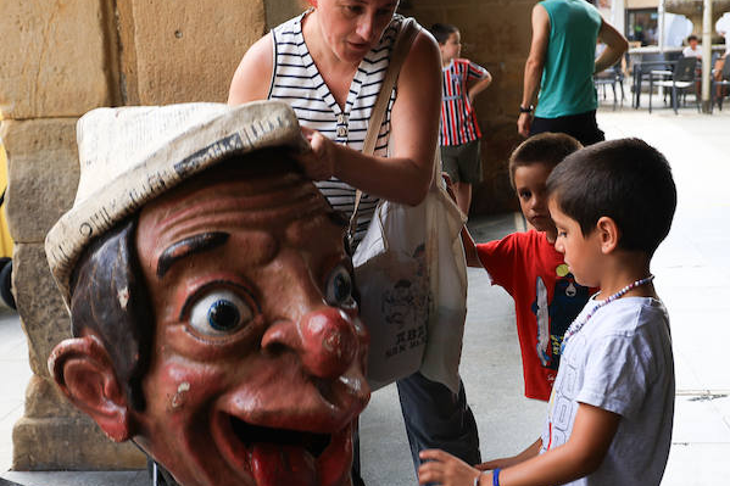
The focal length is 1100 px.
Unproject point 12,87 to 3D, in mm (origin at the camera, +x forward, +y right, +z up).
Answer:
(3485, -1118, 494)

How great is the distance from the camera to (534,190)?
8.01 ft

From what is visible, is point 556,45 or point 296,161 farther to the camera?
point 556,45

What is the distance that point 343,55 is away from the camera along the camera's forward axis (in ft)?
7.12

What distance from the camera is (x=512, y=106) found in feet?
28.4

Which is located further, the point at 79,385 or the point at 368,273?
the point at 368,273

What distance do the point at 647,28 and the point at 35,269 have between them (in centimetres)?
3272

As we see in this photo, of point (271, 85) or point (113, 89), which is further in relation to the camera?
point (113, 89)

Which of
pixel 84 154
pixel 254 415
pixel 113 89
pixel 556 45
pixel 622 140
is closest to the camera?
pixel 254 415

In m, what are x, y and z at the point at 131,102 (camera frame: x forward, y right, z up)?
(3.41, -0.73, 0.43)

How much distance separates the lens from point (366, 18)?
2072mm

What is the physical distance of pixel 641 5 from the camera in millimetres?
34290

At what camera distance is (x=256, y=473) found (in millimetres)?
1450

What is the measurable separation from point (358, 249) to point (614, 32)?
510 centimetres

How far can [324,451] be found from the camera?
1526mm

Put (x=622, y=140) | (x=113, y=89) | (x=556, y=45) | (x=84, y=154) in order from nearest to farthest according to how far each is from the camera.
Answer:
(x=84, y=154), (x=622, y=140), (x=113, y=89), (x=556, y=45)

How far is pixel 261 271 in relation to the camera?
145 centimetres

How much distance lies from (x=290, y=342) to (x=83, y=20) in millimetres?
2312

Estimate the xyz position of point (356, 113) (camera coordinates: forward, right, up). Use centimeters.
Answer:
(221, -2, 26)

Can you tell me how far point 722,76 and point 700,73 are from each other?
1554mm

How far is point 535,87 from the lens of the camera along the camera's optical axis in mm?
6380

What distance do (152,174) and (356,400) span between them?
403 mm

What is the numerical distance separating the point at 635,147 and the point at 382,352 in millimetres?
618
